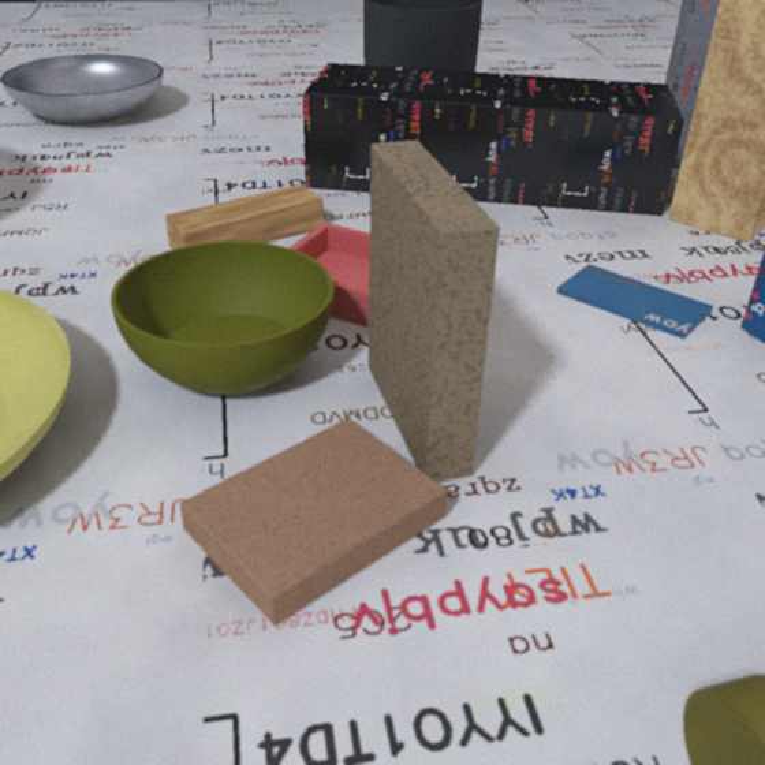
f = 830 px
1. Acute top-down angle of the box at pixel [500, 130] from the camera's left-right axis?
~9°.
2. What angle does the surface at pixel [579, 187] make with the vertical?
~0°.
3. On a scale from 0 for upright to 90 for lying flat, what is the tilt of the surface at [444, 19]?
~0°.
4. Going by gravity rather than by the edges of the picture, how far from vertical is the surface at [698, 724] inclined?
~0°.
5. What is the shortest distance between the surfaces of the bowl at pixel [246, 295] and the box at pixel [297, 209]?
~5.2 cm.
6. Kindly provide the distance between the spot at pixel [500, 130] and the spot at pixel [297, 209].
~12.2 cm.
